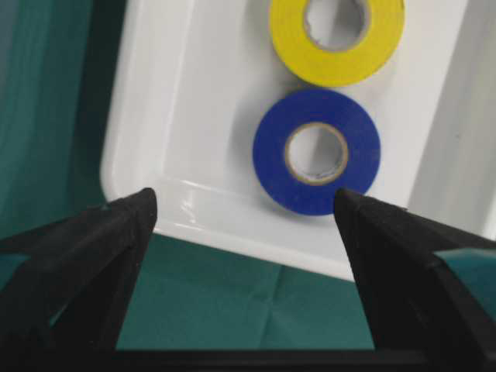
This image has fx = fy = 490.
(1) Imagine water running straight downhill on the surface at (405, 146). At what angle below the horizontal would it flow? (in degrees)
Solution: 1
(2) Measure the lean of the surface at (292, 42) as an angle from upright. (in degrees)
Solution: 87
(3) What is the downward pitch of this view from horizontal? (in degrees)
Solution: 79
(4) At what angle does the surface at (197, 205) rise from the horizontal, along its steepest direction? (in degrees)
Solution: 76
